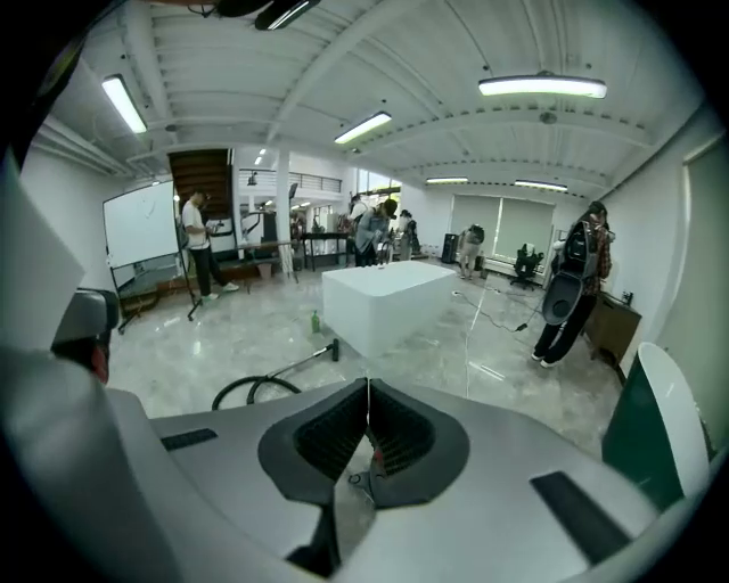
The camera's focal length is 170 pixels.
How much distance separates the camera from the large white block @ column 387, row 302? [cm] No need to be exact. 127 cm
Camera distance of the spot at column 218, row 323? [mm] 1647 mm
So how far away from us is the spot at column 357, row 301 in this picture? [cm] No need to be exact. 132 cm
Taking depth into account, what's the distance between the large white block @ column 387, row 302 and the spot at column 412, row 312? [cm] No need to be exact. 43 cm
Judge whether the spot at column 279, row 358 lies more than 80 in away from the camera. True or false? False
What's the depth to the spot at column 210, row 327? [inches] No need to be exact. 61 in
